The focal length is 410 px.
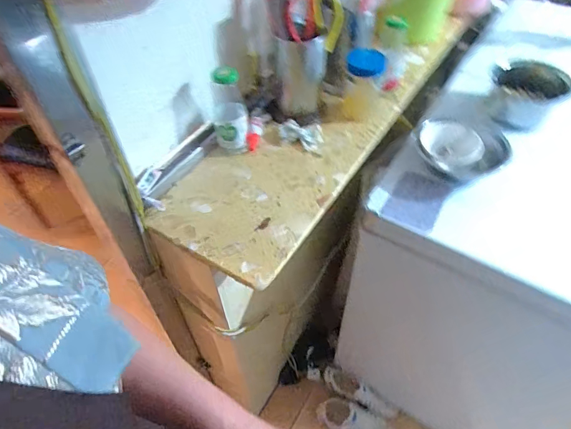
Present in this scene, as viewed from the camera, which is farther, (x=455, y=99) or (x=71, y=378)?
(x=455, y=99)

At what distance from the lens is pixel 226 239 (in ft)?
2.147

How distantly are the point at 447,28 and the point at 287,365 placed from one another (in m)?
1.099

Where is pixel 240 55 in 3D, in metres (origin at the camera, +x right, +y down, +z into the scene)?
(-0.082, -0.293, 0.751)

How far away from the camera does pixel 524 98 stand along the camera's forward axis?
87.8 centimetres

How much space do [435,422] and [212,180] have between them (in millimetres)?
1017

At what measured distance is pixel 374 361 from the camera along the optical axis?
4.192 feet

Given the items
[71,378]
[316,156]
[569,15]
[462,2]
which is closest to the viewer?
[71,378]

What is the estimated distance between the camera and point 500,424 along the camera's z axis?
1.112 metres

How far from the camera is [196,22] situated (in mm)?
642

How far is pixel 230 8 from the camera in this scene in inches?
25.00

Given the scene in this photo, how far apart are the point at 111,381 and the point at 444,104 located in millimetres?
847

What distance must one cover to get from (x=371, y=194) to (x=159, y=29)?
0.449m

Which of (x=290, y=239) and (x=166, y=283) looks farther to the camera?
(x=166, y=283)

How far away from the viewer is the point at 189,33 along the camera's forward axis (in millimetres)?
660

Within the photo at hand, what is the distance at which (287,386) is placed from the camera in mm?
1337

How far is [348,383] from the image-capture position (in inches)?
50.92

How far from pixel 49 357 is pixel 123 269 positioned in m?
0.621

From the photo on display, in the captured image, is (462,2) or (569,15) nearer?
(462,2)

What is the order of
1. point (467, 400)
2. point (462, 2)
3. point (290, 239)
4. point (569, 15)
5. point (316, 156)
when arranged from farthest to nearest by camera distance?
point (569, 15) > point (467, 400) > point (462, 2) > point (316, 156) > point (290, 239)

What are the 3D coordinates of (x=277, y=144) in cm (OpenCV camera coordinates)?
(-1.6, -13.5, 78.4)

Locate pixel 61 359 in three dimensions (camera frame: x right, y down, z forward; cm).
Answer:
(-12.2, 7.9, 22.2)

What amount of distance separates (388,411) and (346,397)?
13.0 cm
